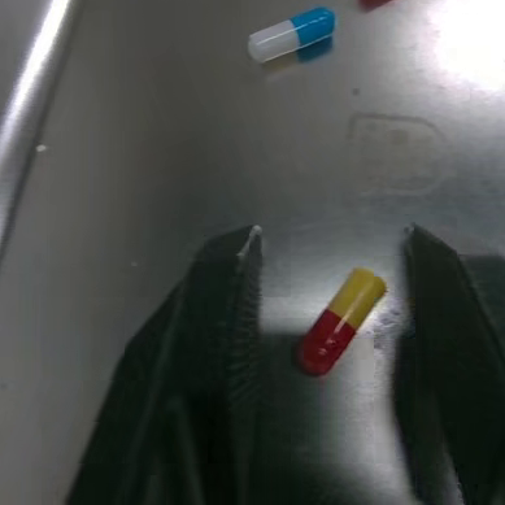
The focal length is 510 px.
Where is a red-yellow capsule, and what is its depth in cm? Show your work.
Position in the image: (361, 291)
Edge pixels: (305, 369), (374, 274)
Size in the image = √((374 - 305)² + (369 - 274)²) = 117 px
Real size ≈ 2.2 cm
Distance = focal length × real size / size in the image = 510 × 2.2 / 117 = 9.6 cm
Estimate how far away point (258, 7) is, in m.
0.13
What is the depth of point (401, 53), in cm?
12.0
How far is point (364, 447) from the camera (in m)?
0.09
